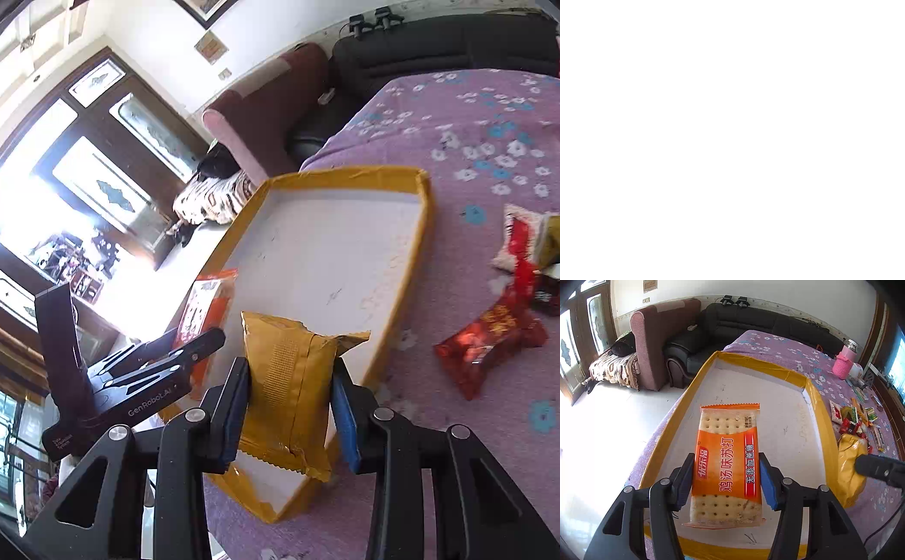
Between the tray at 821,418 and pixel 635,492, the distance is 27.6 cm.
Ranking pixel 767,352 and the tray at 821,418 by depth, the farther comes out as pixel 767,352.
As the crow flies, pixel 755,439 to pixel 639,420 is 130.7 cm.
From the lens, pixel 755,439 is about 11.5 cm away.
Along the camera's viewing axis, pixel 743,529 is 11.1 cm out.
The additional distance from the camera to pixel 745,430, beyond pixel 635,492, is 5.8 cm.
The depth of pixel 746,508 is 8.3 cm.
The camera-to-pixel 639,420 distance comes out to 109.4 cm.
